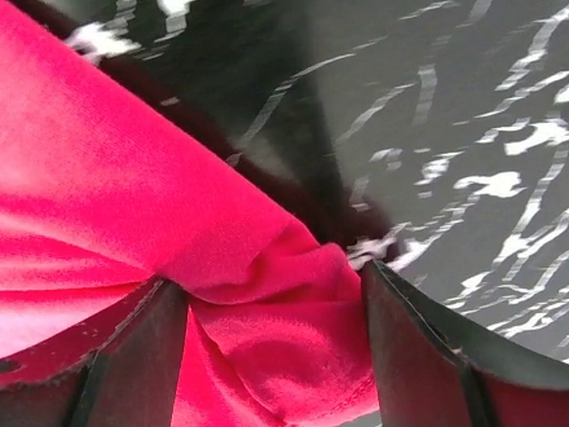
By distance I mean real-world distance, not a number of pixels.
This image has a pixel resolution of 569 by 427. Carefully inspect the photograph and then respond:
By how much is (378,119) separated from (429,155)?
0.075 ft

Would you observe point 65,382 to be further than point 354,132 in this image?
No

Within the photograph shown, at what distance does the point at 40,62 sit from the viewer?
100mm

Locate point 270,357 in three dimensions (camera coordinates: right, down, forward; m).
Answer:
(-0.004, 0.040, 0.140)

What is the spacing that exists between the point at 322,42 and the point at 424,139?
45 mm

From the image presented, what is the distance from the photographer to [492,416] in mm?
60

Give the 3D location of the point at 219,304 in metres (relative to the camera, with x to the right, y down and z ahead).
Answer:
(-0.017, 0.024, 0.135)

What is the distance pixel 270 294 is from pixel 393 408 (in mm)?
43

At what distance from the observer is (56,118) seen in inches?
4.18

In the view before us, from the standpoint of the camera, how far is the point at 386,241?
0.169 m

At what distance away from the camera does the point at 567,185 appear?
0.561 ft

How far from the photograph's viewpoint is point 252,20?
0.366 feet

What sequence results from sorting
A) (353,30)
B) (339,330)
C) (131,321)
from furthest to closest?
(339,330) → (353,30) → (131,321)

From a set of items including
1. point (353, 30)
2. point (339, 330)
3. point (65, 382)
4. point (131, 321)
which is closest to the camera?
point (65, 382)

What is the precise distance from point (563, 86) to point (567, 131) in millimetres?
18

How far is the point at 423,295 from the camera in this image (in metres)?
0.109

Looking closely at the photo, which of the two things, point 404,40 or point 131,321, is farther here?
point 404,40

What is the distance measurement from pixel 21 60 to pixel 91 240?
0.044m

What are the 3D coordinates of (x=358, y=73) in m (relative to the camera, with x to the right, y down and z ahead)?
(0.019, -0.035, 0.126)

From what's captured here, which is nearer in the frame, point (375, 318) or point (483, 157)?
point (375, 318)

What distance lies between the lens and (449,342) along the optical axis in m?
0.084

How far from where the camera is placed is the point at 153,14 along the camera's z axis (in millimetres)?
106

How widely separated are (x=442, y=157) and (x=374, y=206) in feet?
0.082
